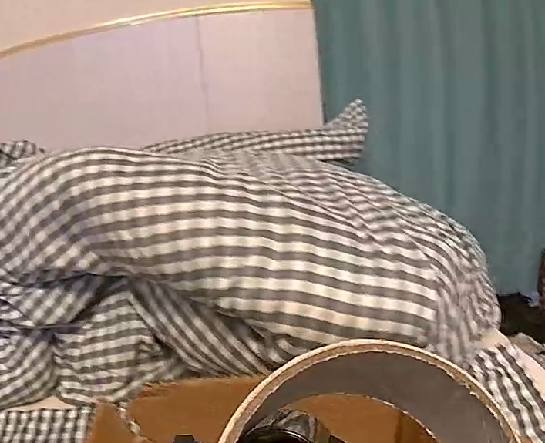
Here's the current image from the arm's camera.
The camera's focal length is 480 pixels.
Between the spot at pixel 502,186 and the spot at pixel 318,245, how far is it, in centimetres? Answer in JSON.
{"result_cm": 148.3}
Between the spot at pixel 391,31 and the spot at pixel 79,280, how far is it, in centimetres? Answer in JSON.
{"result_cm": 125.6}
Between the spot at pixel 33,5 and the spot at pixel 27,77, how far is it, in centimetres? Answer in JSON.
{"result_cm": 23.3}
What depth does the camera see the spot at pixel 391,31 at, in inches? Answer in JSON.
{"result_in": 55.3}
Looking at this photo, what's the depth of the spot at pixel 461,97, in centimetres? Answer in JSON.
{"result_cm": 150.2}
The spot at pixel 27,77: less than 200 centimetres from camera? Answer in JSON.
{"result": true}
